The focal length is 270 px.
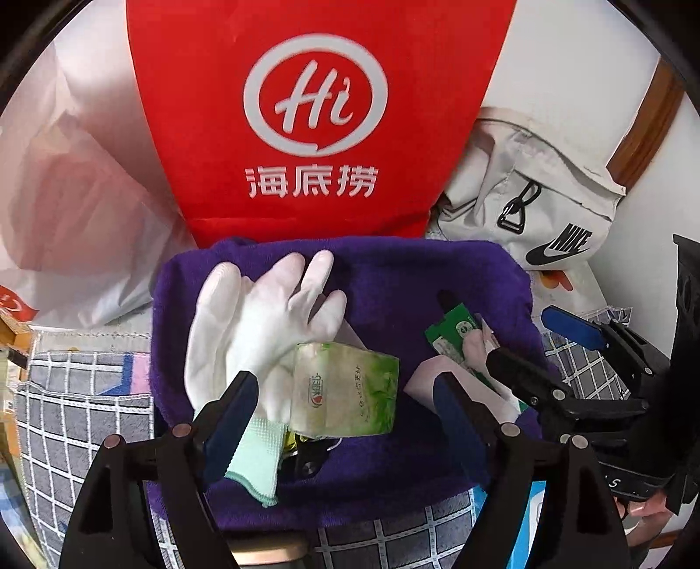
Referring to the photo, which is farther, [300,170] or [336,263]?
[336,263]

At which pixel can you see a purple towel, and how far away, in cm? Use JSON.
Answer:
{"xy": [393, 280], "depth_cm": 24.9}

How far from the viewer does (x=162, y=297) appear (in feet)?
0.577

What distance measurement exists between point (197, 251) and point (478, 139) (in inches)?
10.74

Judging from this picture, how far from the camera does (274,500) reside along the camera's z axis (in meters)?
0.132

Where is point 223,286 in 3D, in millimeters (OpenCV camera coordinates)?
(-71, -11, 144)

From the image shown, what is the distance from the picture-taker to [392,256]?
0.783 ft

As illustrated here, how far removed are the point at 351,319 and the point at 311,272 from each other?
65mm

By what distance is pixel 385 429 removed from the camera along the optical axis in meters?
0.169

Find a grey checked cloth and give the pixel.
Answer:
(78, 415)

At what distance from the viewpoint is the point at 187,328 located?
18.6 cm

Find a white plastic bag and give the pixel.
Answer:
(78,210)

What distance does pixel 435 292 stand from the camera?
25.2 centimetres

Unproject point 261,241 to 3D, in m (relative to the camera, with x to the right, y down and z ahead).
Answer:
(-0.074, -0.056, 0.225)

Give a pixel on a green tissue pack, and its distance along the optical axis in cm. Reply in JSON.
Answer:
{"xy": [345, 389], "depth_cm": 15.3}

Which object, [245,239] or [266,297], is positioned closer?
[266,297]

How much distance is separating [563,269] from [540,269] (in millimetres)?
65

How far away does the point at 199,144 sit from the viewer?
135mm

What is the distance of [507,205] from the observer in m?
0.225

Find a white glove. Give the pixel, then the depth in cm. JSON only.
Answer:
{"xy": [253, 324], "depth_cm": 15.4}

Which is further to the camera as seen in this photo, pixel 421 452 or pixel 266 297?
pixel 421 452

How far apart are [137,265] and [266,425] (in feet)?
0.551

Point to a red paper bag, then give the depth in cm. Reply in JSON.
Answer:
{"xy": [315, 109], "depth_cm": 12.8}
